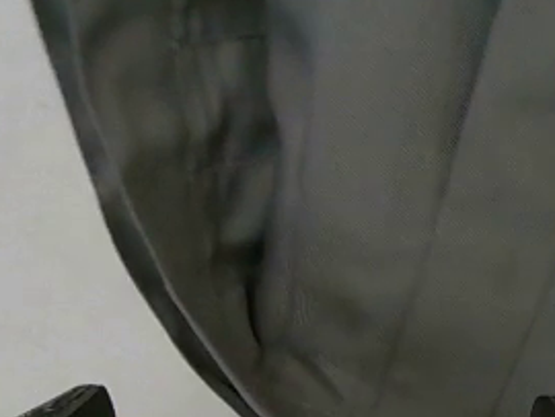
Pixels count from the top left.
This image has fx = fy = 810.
Say the depth of pixel (543, 335).
A: 10in B: 5in
Answer: A
dist pixel (165, 128) to pixel (389, 325)?
A: 4in B: 11in C: 2in D: 6in
Answer: A
From where this photo was taken, how far away is pixel (105, 124)?
A: 25in B: 9in C: 15in
Answer: B
I'd like the distance from the camera to pixel (475, 292).
A: 6in B: 10in
Answer: B
